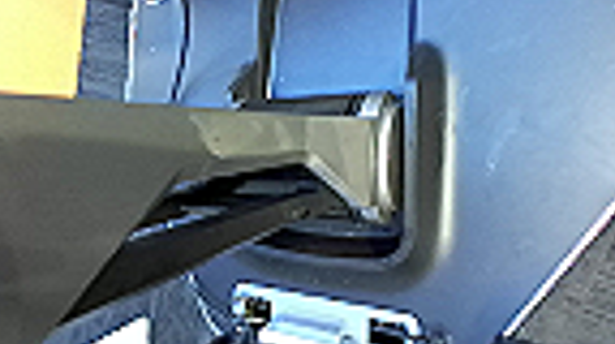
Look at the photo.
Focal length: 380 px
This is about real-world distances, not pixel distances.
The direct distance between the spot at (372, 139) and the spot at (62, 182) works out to 248 mm.
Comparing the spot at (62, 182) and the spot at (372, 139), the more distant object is the spot at (372, 139).
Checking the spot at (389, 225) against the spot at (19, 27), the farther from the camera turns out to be the spot at (19, 27).
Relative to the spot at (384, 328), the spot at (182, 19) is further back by 132 mm.
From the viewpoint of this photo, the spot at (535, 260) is 339 mm away.
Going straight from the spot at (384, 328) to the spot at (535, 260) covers 159 mm.
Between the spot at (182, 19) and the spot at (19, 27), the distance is 876 mm.
